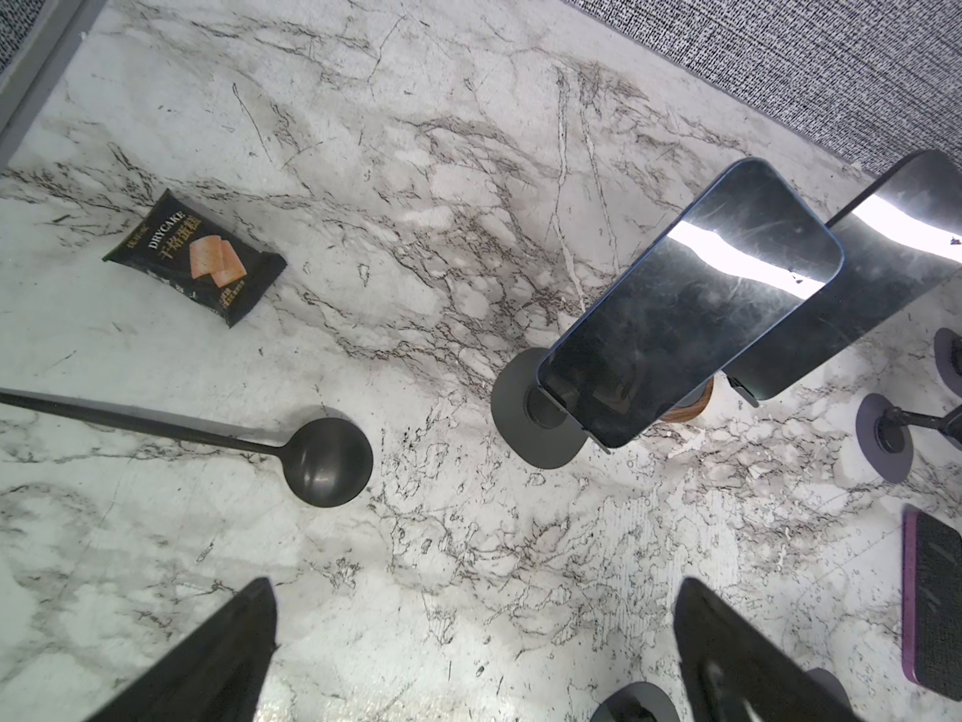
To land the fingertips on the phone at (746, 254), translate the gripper 13.1 cm to the right, 4.7 cm up and 13.0 cm forward.
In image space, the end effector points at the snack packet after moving up.
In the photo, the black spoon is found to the left of the gripper.
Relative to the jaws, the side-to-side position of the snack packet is 16.5 cm to the left.
